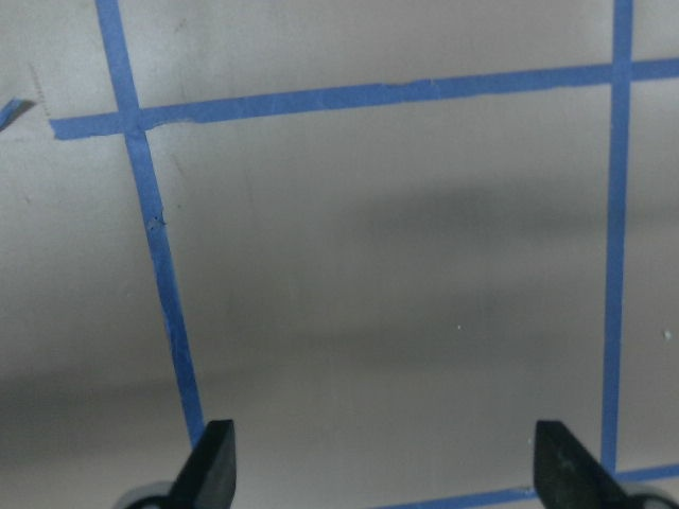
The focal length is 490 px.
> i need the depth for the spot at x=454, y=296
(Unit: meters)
It's about 0.271 m away.
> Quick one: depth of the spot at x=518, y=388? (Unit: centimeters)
Somewhere near 28.7 cm.
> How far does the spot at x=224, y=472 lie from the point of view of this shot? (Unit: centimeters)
About 13.4 cm from the camera.
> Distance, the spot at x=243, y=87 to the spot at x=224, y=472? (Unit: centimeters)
It comes to 17.7 cm.
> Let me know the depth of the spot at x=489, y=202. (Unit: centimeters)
25.9 cm or so.
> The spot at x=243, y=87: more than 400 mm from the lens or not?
no
